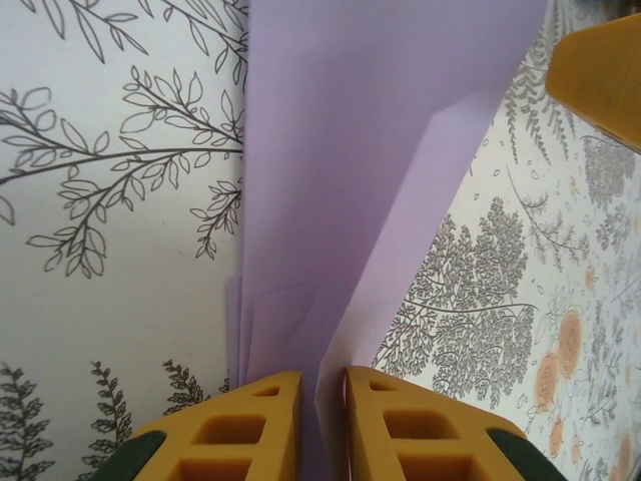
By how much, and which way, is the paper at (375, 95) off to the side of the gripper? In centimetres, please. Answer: Right 1.3 centimetres
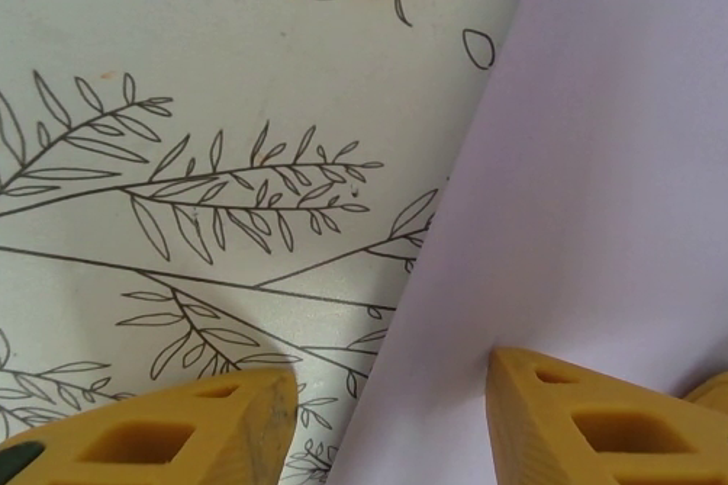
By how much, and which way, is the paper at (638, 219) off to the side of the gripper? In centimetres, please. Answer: Right 4.1 centimetres
